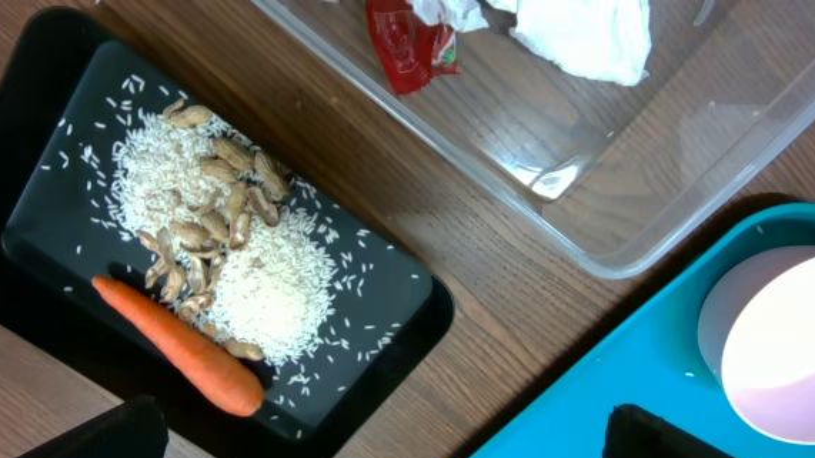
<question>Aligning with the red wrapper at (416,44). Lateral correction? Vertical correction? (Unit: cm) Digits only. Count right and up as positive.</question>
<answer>1.4, 6.6</answer>
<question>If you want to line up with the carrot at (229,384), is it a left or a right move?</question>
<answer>left</answer>
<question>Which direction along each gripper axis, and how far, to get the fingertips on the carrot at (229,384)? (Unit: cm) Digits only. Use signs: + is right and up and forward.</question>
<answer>-10.4, -13.7, 16.6</answer>
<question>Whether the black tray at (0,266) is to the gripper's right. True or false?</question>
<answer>false</answer>
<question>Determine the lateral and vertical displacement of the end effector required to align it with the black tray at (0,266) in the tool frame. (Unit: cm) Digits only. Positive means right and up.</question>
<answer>-25.2, -6.4</answer>
